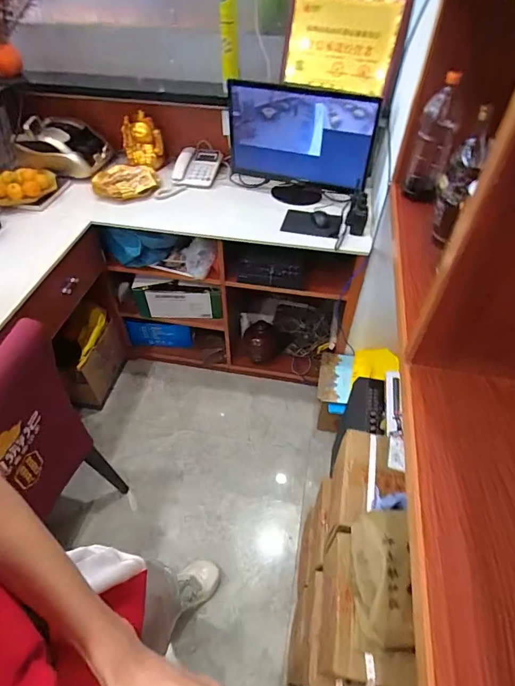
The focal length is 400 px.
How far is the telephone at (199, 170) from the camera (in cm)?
155.4
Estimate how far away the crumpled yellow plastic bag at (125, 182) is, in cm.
151.3
